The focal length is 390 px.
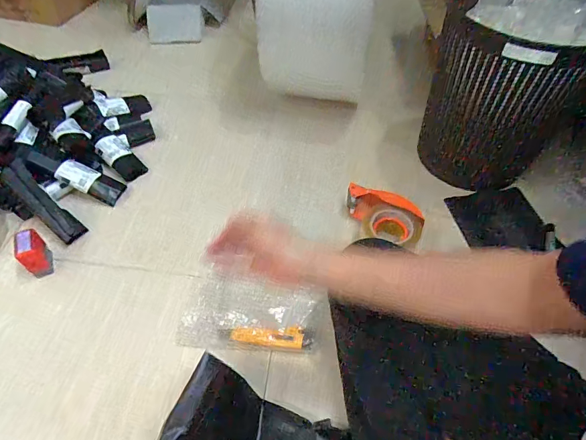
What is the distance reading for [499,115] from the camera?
30.66 inches

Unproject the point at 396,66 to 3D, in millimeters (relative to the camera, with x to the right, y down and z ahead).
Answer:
(281, -416, 1052)

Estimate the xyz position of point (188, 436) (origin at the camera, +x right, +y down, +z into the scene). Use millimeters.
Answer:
(-140, 290, 514)

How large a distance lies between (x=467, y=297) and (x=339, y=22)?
819mm

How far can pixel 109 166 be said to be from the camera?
929 mm

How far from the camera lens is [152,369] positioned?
64.9 cm

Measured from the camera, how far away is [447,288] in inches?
17.23

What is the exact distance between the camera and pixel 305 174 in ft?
3.99

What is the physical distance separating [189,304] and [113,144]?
0.49m

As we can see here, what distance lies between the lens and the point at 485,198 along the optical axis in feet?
2.98

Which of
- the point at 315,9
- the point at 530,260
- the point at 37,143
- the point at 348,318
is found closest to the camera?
the point at 530,260

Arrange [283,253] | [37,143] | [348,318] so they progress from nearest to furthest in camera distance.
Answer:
[283,253]
[348,318]
[37,143]

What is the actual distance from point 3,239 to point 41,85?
1.353 feet

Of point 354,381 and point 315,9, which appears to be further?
point 315,9

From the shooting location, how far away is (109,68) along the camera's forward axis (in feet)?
4.20

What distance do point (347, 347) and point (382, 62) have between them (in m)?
0.78

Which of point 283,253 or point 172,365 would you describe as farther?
point 172,365

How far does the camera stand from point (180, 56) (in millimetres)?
1609

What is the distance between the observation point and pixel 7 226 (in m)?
0.82

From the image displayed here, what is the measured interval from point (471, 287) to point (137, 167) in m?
0.82

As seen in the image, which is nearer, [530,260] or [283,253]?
[530,260]

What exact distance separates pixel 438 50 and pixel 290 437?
0.89 m

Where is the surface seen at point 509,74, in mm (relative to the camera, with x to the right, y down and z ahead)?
(379, -255, 678)
